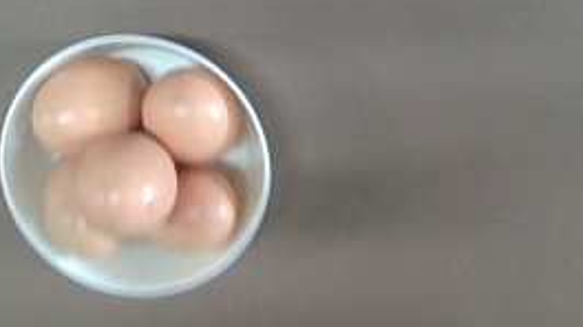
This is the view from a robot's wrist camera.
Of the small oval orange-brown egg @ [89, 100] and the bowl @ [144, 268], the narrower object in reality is the small oval orange-brown egg.
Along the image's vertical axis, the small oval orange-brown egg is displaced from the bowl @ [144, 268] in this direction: up.
